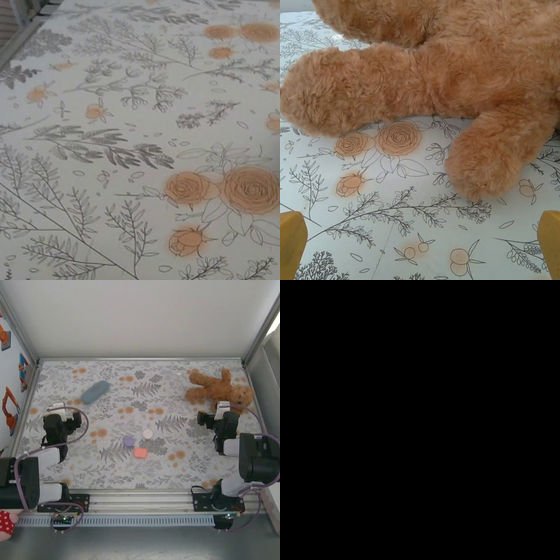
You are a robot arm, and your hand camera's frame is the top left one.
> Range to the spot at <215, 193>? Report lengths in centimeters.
Maybe 23.2 cm.
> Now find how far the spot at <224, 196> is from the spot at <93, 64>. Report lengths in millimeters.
It comes to 189 mm.
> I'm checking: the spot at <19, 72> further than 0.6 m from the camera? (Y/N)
N
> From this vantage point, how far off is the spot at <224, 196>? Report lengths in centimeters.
Its depth is about 23.0 cm.
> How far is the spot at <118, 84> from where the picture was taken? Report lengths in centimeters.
Approximately 32.8 cm.
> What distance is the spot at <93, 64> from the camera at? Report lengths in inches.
Estimated at 14.0 in.
